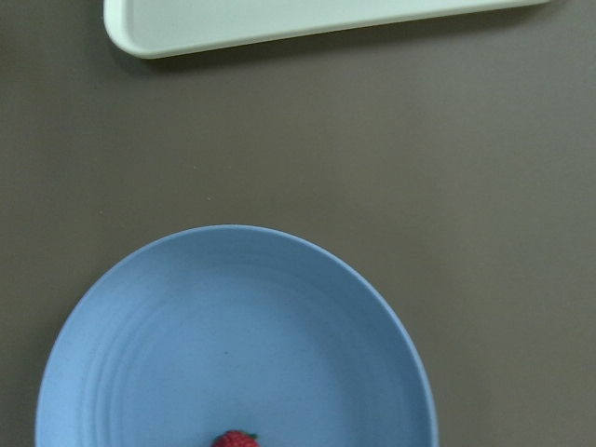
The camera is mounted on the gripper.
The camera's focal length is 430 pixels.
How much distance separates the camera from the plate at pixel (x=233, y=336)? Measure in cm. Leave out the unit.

25.7

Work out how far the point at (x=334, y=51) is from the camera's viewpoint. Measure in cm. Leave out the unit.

27.1

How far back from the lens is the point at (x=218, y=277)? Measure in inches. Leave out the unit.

10.1

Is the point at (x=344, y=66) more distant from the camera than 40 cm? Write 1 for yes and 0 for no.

0

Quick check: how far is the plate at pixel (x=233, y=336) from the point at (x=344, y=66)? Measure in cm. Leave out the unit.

17.9

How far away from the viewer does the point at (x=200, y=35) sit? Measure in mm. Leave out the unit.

288

